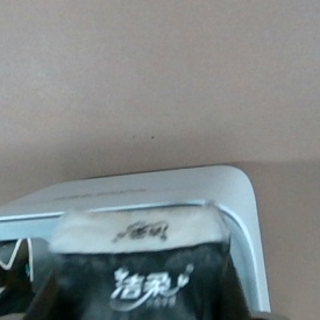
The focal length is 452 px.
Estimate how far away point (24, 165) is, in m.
0.319
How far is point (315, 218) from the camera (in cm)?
28.0
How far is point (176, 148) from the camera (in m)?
0.295
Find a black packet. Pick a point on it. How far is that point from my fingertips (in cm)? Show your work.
Where the fingertips would meet: pixel (142, 288), depth: about 16.4 cm
Black packet: pixel (142, 314), depth: about 12.0 cm
Forward = object depth - fingertip depth = 12.0 - 16.4 = -4.4 cm
Right of the fingertips: about 0.3 cm
Down from the fingertips: about -0.9 cm
Distance = sqrt(forward^2 + right^2 + down^2) = sqrt((-4.4)^2 + 0.3^2 + (-0.9)^2) = 4.5 cm
